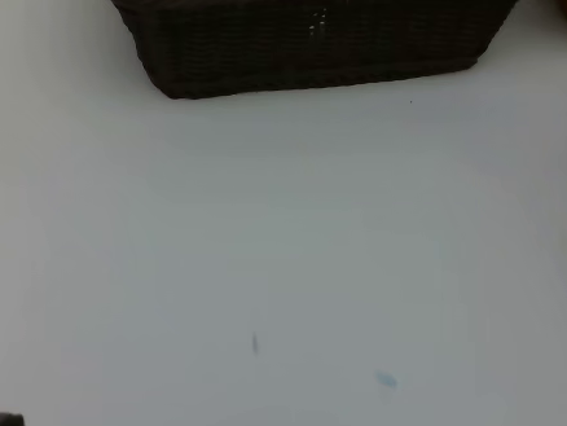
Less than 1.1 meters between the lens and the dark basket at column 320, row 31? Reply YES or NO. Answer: YES
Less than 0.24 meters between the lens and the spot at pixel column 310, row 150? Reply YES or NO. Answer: NO
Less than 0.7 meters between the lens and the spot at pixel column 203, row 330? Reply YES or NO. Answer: YES
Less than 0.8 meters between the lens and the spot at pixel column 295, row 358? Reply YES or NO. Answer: YES
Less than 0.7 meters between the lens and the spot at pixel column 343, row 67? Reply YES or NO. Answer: YES
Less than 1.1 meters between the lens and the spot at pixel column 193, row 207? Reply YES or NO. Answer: YES
